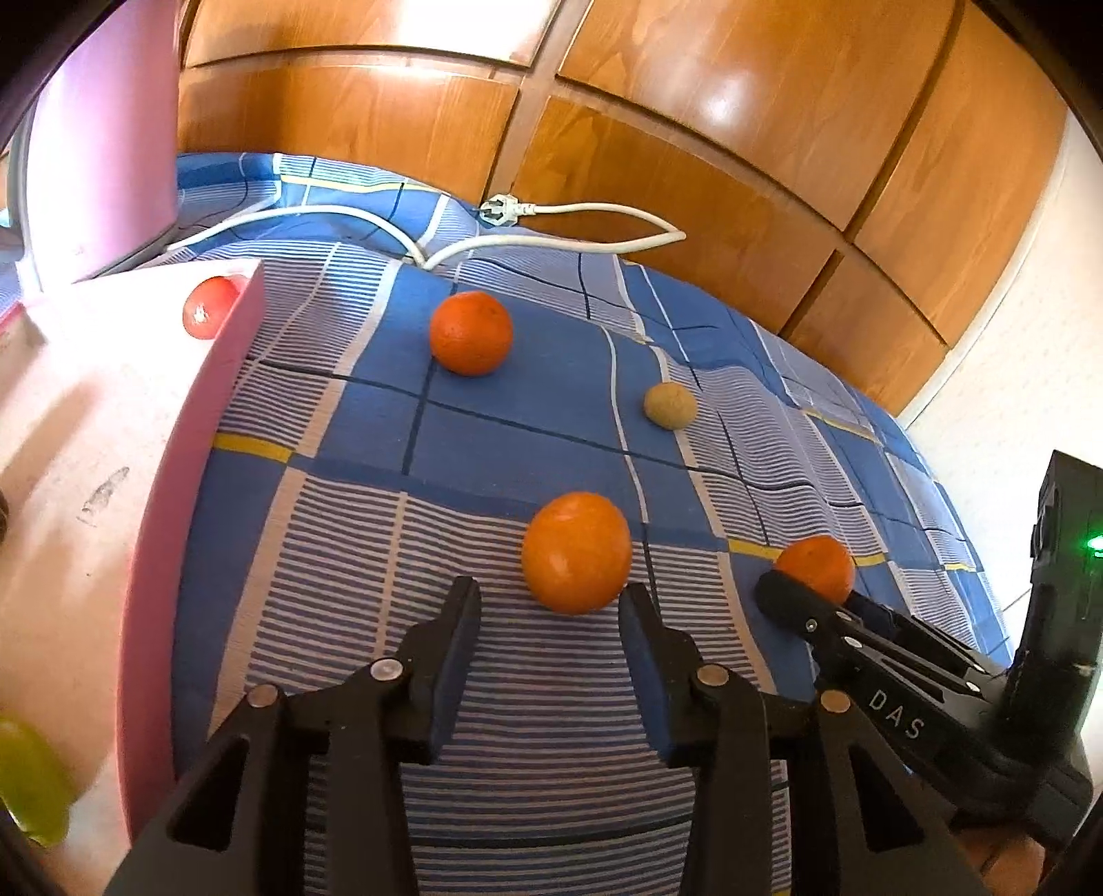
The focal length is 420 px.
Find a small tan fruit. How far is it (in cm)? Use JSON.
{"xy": [669, 406], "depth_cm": 21.6}
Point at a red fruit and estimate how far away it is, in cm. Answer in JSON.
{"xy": [207, 307], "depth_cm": 12.6}
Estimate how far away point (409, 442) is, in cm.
15.2
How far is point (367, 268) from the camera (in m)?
0.197
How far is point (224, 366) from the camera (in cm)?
11.6
